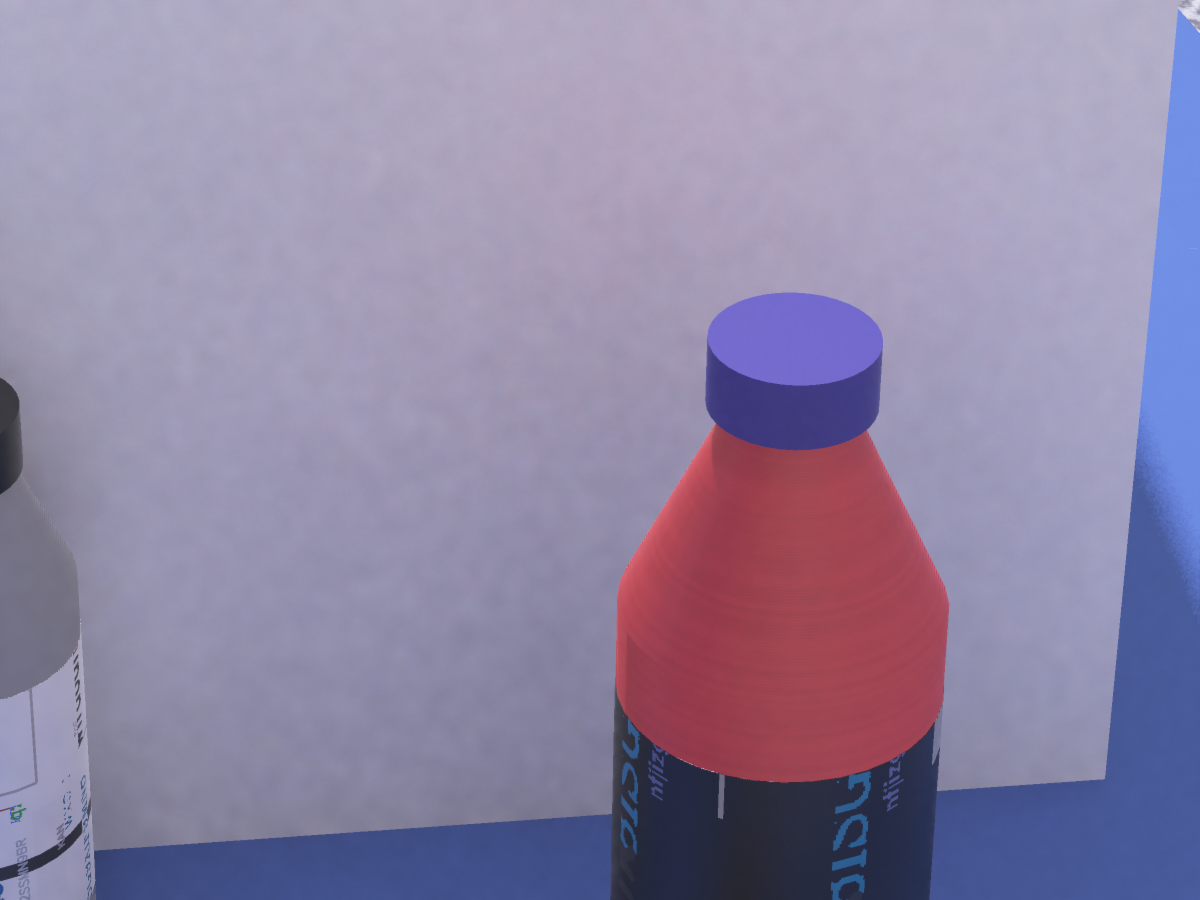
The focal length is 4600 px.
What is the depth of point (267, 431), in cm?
90.3
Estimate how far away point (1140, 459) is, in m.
1.083
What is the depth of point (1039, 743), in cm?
97.1
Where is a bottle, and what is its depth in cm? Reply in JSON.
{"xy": [780, 638], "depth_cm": 78.9}
